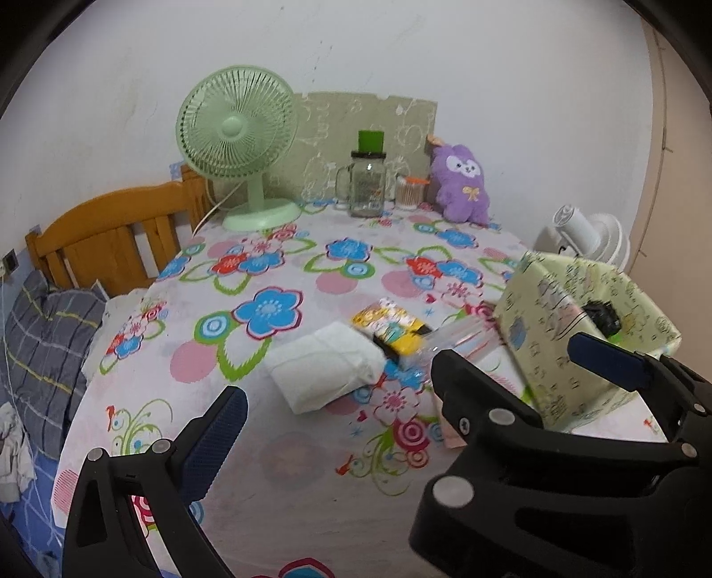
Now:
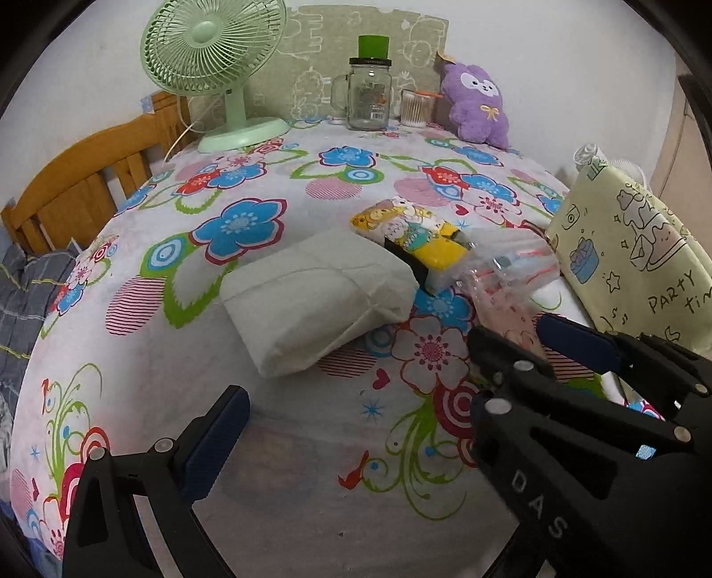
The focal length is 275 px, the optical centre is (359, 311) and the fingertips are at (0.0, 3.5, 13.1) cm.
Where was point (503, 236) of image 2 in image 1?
[451, 329]
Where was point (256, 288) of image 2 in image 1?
[289, 361]
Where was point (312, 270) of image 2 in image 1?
[323, 352]
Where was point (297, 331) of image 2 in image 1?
[315, 388]
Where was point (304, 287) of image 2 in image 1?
[318, 361]
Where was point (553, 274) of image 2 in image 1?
[491, 347]
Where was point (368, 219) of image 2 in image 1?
[363, 319]
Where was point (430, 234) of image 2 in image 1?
[402, 331]
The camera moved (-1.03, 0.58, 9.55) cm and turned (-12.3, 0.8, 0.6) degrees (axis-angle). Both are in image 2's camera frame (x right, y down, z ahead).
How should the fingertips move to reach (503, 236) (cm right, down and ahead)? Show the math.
Same point in image 1: (451, 329)
Lens distortion: too large to triangulate
Estimated depth ≈ 16.0 cm
Right of the camera ≈ 9.6 cm
Down from the camera ≈ -5.0 cm
From the fingertips = (right, down, depth) - fingertips = (9.6, -5.0, 16.0) - (0.0, 3.5, 13.1) = (9.6, -8.5, 2.9) cm
Between the fingers? no
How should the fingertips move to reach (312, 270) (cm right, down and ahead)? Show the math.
Same point in image 1: (323, 352)
Lens distortion: too large to triangulate
Estimated depth ≈ 12.8 cm
Right of the camera = (x - centre x) * depth / focal length = (312 - 359) * 12.8 / 275 = -2.2 cm
Down from the camera = (y - centre y) * depth / focal length = (270 - 311) * 12.8 / 275 = -1.9 cm
From the fingertips = (right, down, depth) - fingertips = (-2.2, -1.9, 12.8) - (0.0, 3.5, 13.1) = (-2.2, -5.4, -0.3) cm
Between the fingers? no
